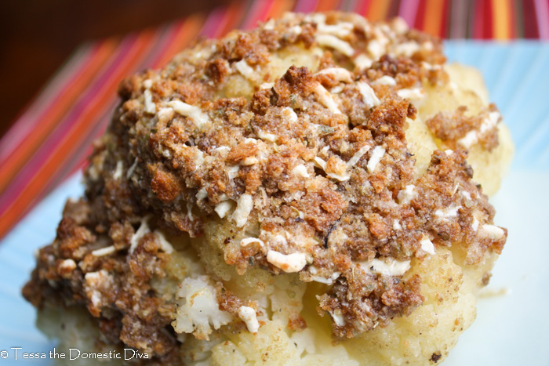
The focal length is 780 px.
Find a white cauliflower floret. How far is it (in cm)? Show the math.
Location: (198, 309)
Opposite edges: (194, 278), (204, 338)
Apparent size = √((204 - 194)² + (338 - 278)²) = 61 px
Real size ≈ 1.7 cm
Depth = focal length × real size / apparent size = 780 × 1.7 / 61 = 21.7 cm
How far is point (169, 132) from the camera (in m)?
0.22
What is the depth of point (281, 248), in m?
0.20
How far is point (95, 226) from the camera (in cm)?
24.7
